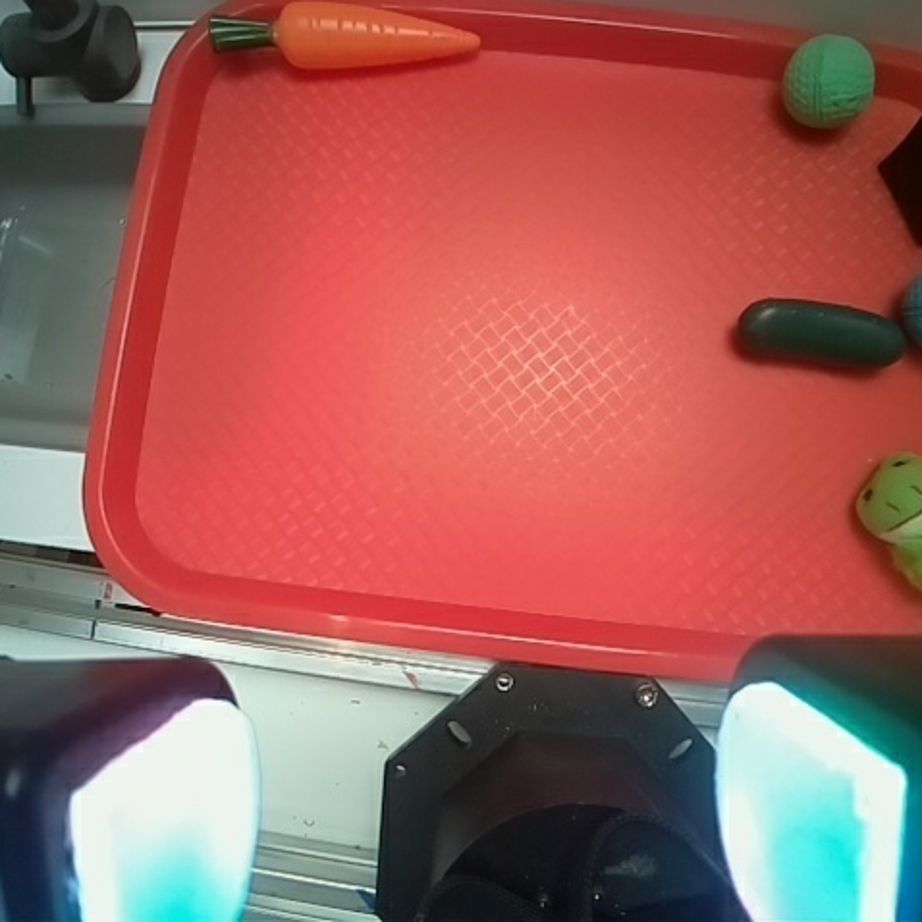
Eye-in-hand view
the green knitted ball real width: 0.040 m.
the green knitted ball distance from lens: 0.266 m.
